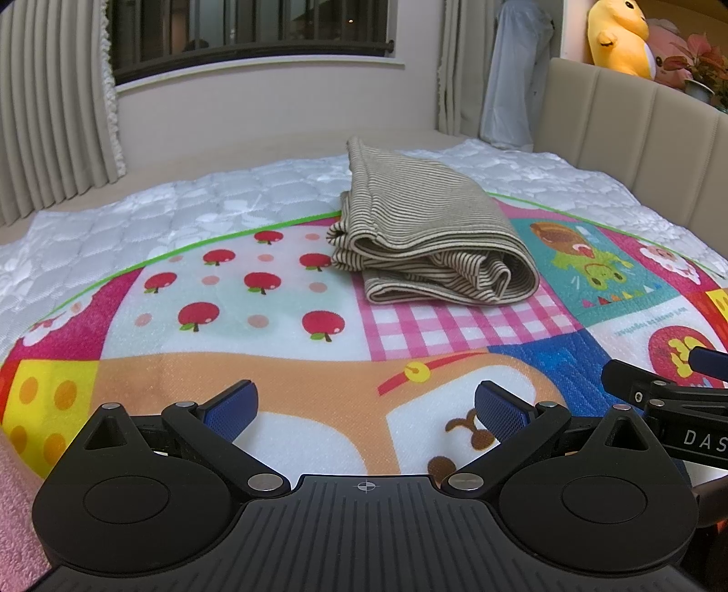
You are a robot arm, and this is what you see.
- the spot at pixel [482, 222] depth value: 25.9cm
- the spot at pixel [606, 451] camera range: 6.0cm
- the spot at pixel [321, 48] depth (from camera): 116.8cm
